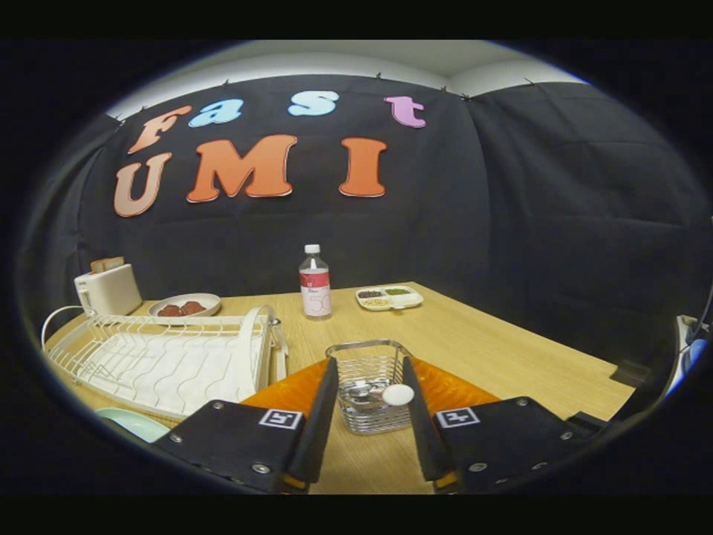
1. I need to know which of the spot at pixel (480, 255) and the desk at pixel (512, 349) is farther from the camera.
The spot at pixel (480, 255) lies farther out.
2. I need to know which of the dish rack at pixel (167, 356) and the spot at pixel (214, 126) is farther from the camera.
The spot at pixel (214, 126) lies farther out.
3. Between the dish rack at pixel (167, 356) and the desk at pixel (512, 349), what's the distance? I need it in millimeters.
Best guess: 582 millimeters.
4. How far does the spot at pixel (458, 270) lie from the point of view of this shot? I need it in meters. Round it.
The spot at pixel (458, 270) sits about 0.87 meters away.
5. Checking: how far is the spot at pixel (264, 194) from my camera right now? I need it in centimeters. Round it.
Approximately 68 centimeters.
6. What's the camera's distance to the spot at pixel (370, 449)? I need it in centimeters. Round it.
The depth is 16 centimeters.
